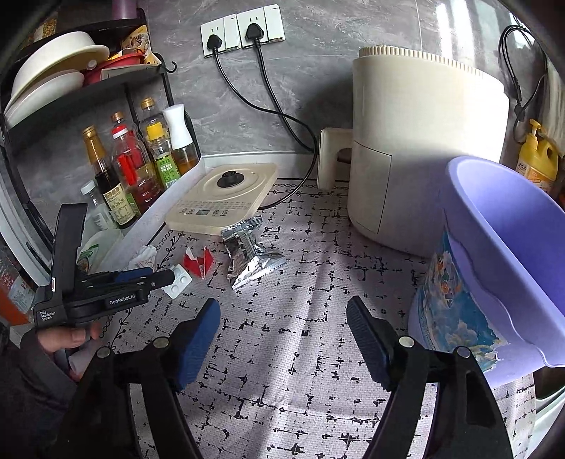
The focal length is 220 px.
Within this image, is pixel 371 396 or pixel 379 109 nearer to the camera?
pixel 371 396

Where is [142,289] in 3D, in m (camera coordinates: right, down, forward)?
(-0.129, 0.043, 0.166)

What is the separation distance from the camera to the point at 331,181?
1.177ft

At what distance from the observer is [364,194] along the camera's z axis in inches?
10.14

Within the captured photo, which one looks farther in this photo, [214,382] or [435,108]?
[214,382]

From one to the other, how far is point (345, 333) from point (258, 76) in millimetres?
465

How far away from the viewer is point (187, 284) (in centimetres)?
27.5

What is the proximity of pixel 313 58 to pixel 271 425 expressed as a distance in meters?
0.534

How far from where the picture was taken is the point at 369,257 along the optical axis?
277 mm

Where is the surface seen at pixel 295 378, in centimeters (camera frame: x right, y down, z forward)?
(1.3, 13.0, 17.8)

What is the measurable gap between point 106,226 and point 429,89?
613mm

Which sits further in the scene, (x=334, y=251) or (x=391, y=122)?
(x=334, y=251)

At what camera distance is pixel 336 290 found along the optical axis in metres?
0.248

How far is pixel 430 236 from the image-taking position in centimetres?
22.7

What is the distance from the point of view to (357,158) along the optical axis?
0.241m

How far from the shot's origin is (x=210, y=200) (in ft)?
1.247

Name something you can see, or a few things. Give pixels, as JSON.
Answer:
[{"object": "tilted purple bucket", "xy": [501, 254]}]

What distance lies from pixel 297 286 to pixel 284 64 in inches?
15.74
